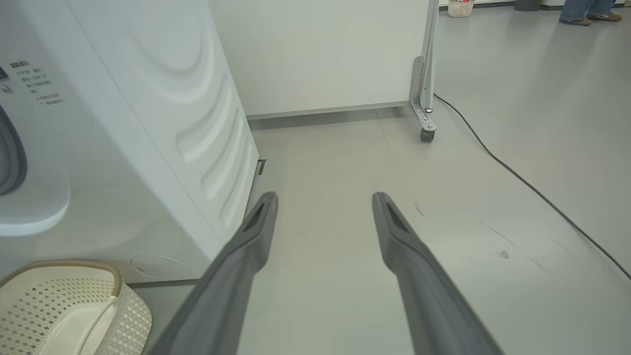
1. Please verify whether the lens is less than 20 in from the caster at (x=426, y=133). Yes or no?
No.
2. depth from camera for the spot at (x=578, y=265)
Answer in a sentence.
The spot at (x=578, y=265) lies at roughly 19.7 in from the camera.
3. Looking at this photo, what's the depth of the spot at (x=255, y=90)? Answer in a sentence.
From the viewpoint of this photo, the spot at (x=255, y=90) is 36.4 in away.
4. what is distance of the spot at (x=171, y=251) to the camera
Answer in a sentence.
The distance between the camera and the spot at (x=171, y=251) comes out to 18.5 in.
